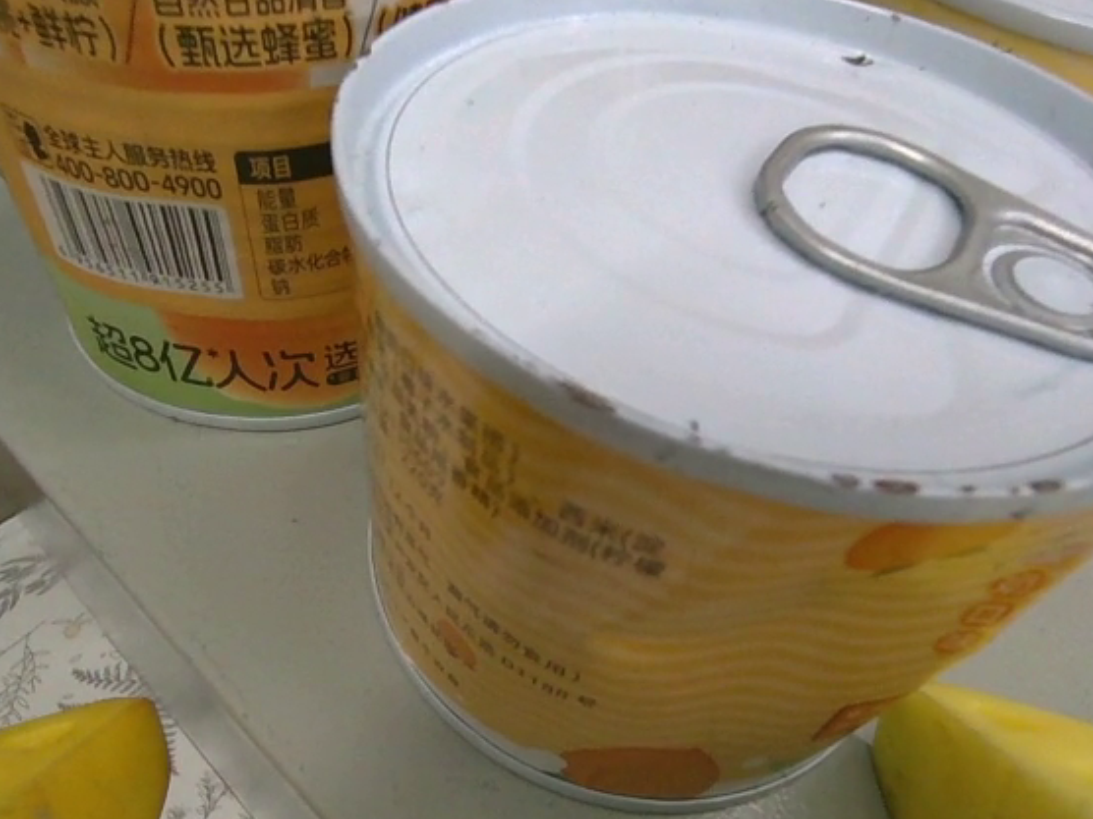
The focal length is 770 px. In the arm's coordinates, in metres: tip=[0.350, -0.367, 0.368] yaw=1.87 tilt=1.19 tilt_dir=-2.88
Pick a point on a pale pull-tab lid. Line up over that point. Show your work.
Pale pull-tab lid: pixel (1023, 275)
Spot straight below the gripper: (518, 728)
Gap right in the image: about 0.033 m
Gap up in the image: about 0.010 m
Image right, in the arm's axes = (cos(yaw), sin(yaw)) = (cos(1.87), sin(1.87)) = (-0.295, 0.956)
Image up, in the arm's axes = (-sin(yaw), cos(yaw)) = (-0.956, -0.295)
Move = gap right * image right + gap up * image up = 0.033 * (-0.295, 0.956) + 0.010 * (-0.956, -0.295) = (-0.019, 0.029) m
Goal = tip + move = (0.350, -0.367) + (-0.019, 0.029) = (0.331, -0.338) m
Length of the move = sqrt((-0.019)^2 + 0.029^2) = 0.035 m
Lined up to begin with (within 0.02 m)? 0.035 >= 0.02, so no
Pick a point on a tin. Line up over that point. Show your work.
Tin: pixel (708, 488)
Spot straight below the gripper: (518, 728)
Gap right in the image: about 0.007 m
Gap up in the image: about -0.008 m (as if seen from straight overhead; perspective puts the point's pixel above the landing spot)
Image right, in the arm's axes = (cos(yaw), sin(yaw)) = (cos(1.87), sin(1.87)) = (-0.295, 0.956)
Image up, in the arm's axes = (-sin(yaw), cos(yaw)) = (-0.956, -0.295)
Move = gap right * image right + gap up * image up = 0.007 * (-0.295, 0.956) + (-0.008) * (-0.956, -0.295) = (0.006, 0.009) m
Goal = tip + move = (0.350, -0.367) + (0.006, 0.009) = (0.356, -0.358) m
Length of the move = sqrt(0.006^2 + 0.009^2) = 0.011 m
Lined up to begin with (within 0.02 m)? 0.011 < 0.02, so yes
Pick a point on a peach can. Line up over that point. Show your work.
Peach can: pixel (154, 112)
Spot straight below the gripper: (518, 728)
Gap right in the image: about -0.042 m
Gap up in the image: about 0.043 m
Image right, in the arm's axes = (cos(yaw), sin(yaw)) = (cos(1.87), sin(1.87)) = (-0.295, 0.956)
Image up, in the arm's axes = (-sin(yaw), cos(yaw)) = (-0.956, -0.295)
Move = gap right * image right + gap up * image up = -0.042 * (-0.295, 0.956) + 0.043 * (-0.956, -0.295) = (-0.029, -0.053) m
Goal = tip + move = (0.350, -0.367) + (-0.029, -0.053) = (0.321, -0.420) m
Length of the move = sqrt((-0.029)^2 + (-0.053)^2) = 0.060 m
Lined up to begin with (within 0.02 m)? 0.060 >= 0.02, so no
